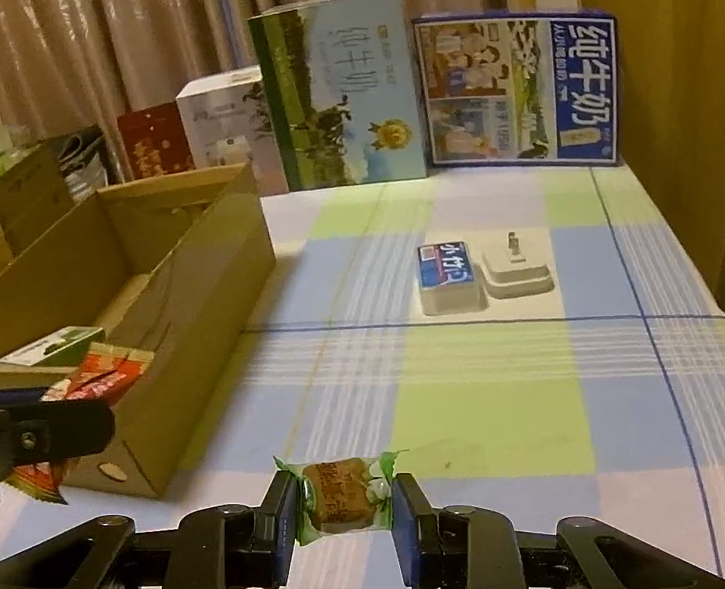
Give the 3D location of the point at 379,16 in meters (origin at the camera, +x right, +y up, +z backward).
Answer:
(0.024, 0.364, -0.648)

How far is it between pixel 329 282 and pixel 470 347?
18.7 centimetres

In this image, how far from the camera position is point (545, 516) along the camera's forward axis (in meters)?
0.32

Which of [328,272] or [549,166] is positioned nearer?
[328,272]

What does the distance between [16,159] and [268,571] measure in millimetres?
1684

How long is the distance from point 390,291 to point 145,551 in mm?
486

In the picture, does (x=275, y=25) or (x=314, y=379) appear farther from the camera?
(x=275, y=25)

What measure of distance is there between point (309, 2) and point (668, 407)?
64.7cm

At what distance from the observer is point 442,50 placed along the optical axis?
70.3cm

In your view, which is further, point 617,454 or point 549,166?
point 549,166

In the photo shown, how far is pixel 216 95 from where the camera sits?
729 millimetres

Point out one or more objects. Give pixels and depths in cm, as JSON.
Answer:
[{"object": "cardboard box", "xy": [197, 317], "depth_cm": 44.7}, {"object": "green-wrapped candy", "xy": [340, 493], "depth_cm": 12.6}]

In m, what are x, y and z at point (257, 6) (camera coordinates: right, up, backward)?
(-0.306, 0.885, -1.481)

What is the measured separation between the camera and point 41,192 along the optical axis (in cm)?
135.5

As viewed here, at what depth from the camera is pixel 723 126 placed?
29.87 inches

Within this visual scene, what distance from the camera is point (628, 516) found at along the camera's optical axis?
0.987ft

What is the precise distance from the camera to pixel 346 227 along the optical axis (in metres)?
0.69

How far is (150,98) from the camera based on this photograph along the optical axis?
1682mm
